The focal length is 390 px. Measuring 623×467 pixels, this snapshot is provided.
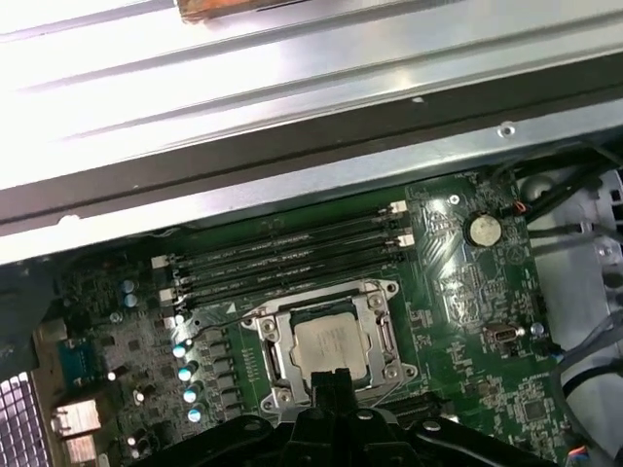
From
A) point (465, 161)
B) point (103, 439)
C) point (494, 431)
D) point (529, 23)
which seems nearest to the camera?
point (465, 161)

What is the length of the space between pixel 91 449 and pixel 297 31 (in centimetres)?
29.3

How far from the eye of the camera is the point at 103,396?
0.227 m

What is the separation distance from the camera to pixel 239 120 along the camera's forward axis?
272 millimetres

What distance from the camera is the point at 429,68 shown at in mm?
275

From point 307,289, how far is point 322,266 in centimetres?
1.8

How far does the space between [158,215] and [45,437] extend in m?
0.191

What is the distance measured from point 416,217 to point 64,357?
235mm

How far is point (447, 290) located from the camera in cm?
24.9

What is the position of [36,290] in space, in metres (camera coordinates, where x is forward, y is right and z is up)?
(0.189, -0.135, -0.026)

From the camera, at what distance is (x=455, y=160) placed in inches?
3.88

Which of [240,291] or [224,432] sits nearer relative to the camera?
[224,432]

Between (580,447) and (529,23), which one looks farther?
(529,23)

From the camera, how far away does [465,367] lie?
0.249 meters

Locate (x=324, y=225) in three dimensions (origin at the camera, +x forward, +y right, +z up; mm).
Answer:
(246, 10, 8)

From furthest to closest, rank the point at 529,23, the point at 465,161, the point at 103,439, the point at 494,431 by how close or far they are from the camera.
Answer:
the point at 529,23 → the point at 494,431 → the point at 103,439 → the point at 465,161

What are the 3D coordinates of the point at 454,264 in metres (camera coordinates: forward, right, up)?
(0.250, 0.094, -0.017)

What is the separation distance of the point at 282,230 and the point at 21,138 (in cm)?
19.7

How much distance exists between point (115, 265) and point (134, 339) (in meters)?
0.049

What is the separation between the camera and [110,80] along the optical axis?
10.46 inches

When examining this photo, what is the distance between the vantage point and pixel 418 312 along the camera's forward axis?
0.816 ft

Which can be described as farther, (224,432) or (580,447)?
(580,447)

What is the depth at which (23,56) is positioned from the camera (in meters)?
0.263
